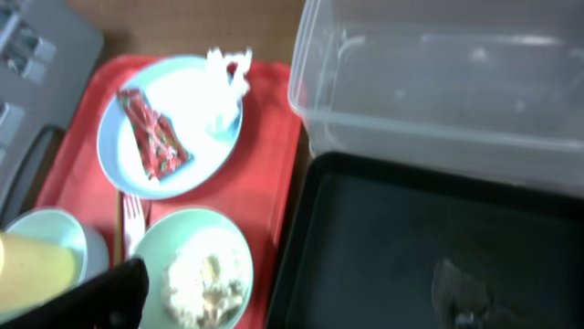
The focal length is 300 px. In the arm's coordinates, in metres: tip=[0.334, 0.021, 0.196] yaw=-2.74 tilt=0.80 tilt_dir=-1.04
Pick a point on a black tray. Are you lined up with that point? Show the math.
Black tray: pixel (392, 217)
Spot straight below the gripper: (318, 274)
Gap right in the image ≈ 0.074 m
Gap up in the image ≈ 0.051 m
Image right, in the arm's axes = (cos(yaw), sin(yaw)) = (cos(-2.74), sin(-2.74)) = (-0.920, -0.391)
Image up, in the arm's axes = (-sin(yaw), cos(yaw)) = (0.391, -0.920)
Move = gap right × image right + gap up × image up = 0.074 × (-0.920, -0.391) + 0.051 × (0.391, -0.920) = (-0.048, -0.076) m
Target = tip + move = (0.334, 0.021) + (-0.048, -0.076) = (0.286, -0.055) m
Length of the move = √((-0.048)² + (-0.076)²) = 0.090 m
Lined up (within 0.02 m)? 0.090 ≥ 0.02, so no
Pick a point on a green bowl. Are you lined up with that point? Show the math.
Green bowl: pixel (189, 222)
Spot straight below the gripper: (318, 274)
Gap right in the image ≈ -0.123 m
Gap up in the image ≈ 0.047 m
Image right, in the arm's axes = (cos(yaw), sin(yaw)) = (cos(-2.74), sin(-2.74)) = (-0.920, -0.391)
Image up, in the arm's axes = (-sin(yaw), cos(yaw)) = (0.391, -0.920)
Move = gap right × image right + gap up × image up = -0.123 × (-0.920, -0.391) + 0.047 × (0.391, -0.920) = (0.132, 0.005) m
Target = tip + move = (0.334, 0.021) + (0.132, 0.005) = (0.466, 0.026) m
Length of the move = √(0.132² + 0.005²) = 0.132 m
Lined up (within 0.02 m)? 0.132 ≥ 0.02, so no
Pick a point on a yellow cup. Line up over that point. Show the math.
Yellow cup: pixel (37, 263)
Spot straight below the gripper: (318, 274)
Gap right in the image ≈ -0.261 m
Gap up in the image ≈ 0.007 m
Image right, in the arm's axes = (cos(yaw), sin(yaw)) = (cos(-2.74), sin(-2.74)) = (-0.920, -0.391)
Image up, in the arm's axes = (-sin(yaw), cos(yaw)) = (0.391, -0.920)
Move = gap right × image right + gap up × image up = -0.261 × (-0.920, -0.391) + 0.007 × (0.391, -0.920) = (0.243, 0.096) m
Target = tip + move = (0.334, 0.021) + (0.243, 0.096) = (0.577, 0.117) m
Length of the move = √(0.243² + 0.096²) = 0.261 m
Lined up already (within 0.02 m)? 0.261 ≥ 0.02, so no
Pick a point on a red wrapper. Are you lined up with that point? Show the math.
Red wrapper: pixel (165, 155)
Spot straight below the gripper: (318, 274)
Gap right in the image ≈ -0.172 m
Gap up in the image ≈ 0.127 m
Image right, in the arm's axes = (cos(yaw), sin(yaw)) = (cos(-2.74), sin(-2.74)) = (-0.920, -0.391)
Image up, in the arm's axes = (-sin(yaw), cos(yaw)) = (0.391, -0.920)
Move = gap right × image right + gap up × image up = -0.172 × (-0.920, -0.391) + 0.127 × (0.391, -0.920) = (0.208, -0.050) m
Target = tip + move = (0.334, 0.021) + (0.208, -0.050) = (0.542, -0.029) m
Length of the move = √(0.208² + (-0.050)²) = 0.214 m
Lined up (within 0.02 m)? 0.214 ≥ 0.02, so no
